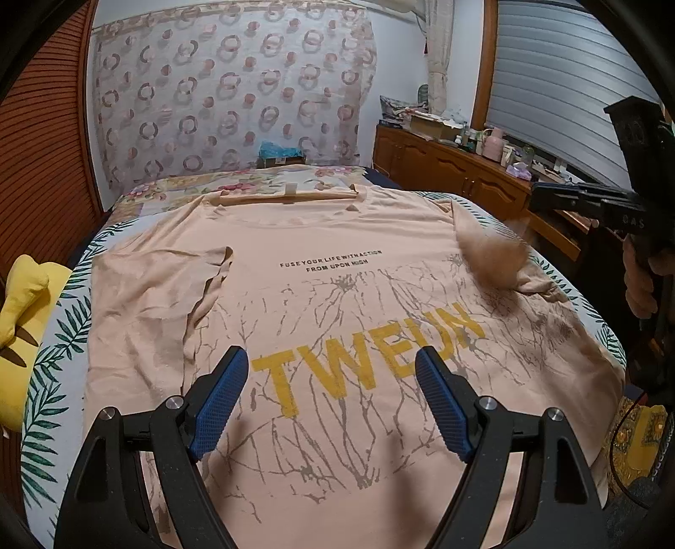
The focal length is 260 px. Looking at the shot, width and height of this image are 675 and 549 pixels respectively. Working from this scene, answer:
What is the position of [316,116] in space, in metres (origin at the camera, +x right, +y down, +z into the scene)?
(-0.104, -1.292, 1.714)

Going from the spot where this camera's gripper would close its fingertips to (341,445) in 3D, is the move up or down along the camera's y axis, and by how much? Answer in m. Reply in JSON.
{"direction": "down", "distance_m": 0.051}

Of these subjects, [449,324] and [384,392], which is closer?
[384,392]

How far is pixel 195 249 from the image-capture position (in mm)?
239

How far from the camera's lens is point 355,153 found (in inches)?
79.39

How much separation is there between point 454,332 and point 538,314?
122 millimetres

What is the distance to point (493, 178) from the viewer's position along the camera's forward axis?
1.139 metres

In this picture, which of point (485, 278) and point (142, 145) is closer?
point (485, 278)

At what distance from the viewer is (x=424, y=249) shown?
0.280 metres

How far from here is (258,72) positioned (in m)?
1.349

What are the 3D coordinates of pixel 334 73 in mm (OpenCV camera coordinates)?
(35, -1613, 1520)

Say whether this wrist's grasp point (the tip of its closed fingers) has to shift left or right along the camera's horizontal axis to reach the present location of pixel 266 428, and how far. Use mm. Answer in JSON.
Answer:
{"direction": "left", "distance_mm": 34}

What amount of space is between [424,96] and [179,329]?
96.54 inches

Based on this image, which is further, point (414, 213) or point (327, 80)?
point (327, 80)

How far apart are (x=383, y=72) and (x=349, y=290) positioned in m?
2.320

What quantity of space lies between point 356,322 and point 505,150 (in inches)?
68.16

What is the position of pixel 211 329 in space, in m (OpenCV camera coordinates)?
(-0.084, 0.032, 0.171)

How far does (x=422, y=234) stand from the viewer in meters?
0.306

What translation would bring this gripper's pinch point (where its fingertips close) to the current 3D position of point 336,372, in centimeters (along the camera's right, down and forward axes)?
(0.4, 2.0, 2.6)

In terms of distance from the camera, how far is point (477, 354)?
17.3 centimetres

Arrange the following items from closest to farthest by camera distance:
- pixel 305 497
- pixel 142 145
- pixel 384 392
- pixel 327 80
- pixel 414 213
pixel 305 497
pixel 384 392
pixel 414 213
pixel 142 145
pixel 327 80

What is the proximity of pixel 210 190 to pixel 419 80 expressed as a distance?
6.865 ft

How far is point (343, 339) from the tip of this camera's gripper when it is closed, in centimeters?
4.7

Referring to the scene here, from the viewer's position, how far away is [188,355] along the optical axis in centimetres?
15.2

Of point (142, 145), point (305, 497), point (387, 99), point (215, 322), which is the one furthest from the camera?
point (387, 99)

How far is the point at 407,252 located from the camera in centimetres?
27.0

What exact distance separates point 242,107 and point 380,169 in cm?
123.4
